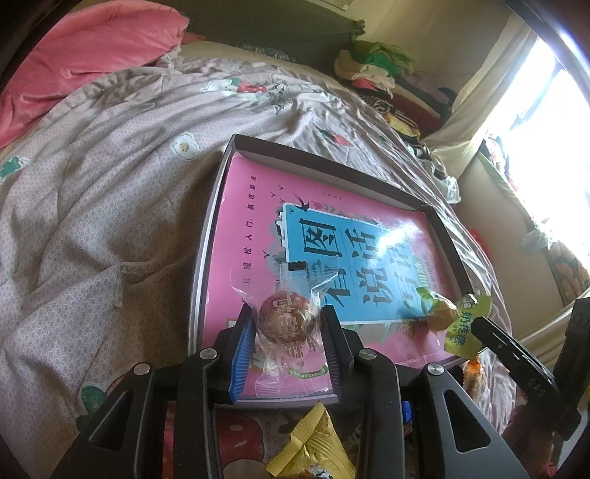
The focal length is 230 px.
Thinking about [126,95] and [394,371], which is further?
[126,95]

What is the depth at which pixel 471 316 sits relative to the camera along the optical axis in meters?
0.16

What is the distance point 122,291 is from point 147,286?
0.02 meters

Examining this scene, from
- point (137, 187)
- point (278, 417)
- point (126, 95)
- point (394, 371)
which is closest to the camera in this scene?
point (394, 371)

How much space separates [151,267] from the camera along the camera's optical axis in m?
0.12

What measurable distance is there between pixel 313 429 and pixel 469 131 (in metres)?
1.89

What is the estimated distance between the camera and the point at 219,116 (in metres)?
0.25

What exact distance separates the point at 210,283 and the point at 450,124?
74.86 inches

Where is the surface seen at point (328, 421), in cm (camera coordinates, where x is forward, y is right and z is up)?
(8.1, 1.7, -7.6)

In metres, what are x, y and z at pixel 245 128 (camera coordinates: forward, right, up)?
(0.275, -0.061, 0.169)

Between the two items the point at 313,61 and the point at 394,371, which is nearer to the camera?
the point at 394,371

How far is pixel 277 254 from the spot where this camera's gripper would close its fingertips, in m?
0.06

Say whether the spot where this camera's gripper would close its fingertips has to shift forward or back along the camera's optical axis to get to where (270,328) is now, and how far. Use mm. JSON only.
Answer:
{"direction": "back", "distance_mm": 24}

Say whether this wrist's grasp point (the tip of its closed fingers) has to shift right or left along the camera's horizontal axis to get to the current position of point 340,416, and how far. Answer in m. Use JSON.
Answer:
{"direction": "right", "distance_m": 0.031}

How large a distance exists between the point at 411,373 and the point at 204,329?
110mm

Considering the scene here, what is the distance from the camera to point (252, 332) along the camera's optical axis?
105mm

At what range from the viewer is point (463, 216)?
1.34 m

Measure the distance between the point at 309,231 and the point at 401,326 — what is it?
122mm

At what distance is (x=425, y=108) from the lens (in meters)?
1.24

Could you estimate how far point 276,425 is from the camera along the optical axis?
10.0cm

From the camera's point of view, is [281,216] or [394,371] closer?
[394,371]

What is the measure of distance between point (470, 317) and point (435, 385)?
0.16 meters

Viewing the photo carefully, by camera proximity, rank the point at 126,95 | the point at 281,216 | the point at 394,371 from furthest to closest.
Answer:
the point at 126,95
the point at 281,216
the point at 394,371

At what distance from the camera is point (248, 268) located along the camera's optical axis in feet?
0.52

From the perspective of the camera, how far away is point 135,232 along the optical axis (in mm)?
131

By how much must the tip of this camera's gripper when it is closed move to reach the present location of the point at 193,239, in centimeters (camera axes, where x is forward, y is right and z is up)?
(1.4, -6.5, 4.4)

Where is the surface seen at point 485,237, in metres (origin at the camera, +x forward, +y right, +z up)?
(1.156, 1.365, 0.105)
